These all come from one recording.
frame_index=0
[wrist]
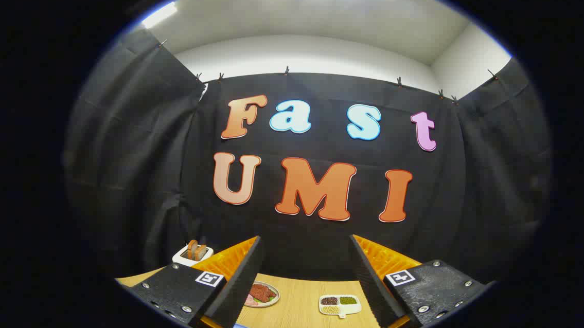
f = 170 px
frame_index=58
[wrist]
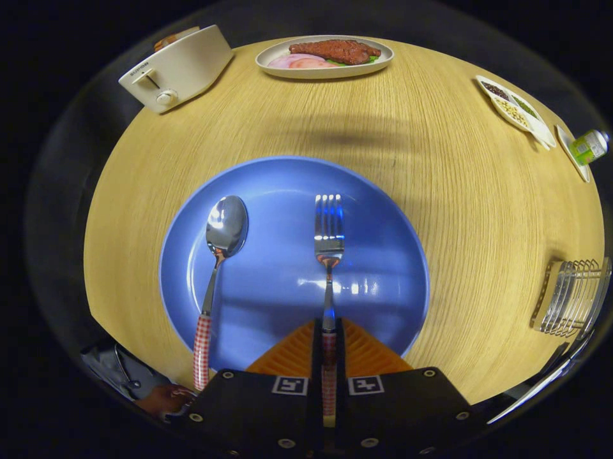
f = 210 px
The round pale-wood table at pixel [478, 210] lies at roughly 14.6cm from the camera.
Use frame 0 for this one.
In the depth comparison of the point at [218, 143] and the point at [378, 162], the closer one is the point at [378, 162].
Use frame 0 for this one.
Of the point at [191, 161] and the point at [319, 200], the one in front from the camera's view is the point at [319, 200].
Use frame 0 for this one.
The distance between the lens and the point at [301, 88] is 87.8cm.
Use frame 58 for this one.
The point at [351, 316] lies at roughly 14.4cm from the camera.
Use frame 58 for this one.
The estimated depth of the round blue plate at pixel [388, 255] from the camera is 14.1cm.
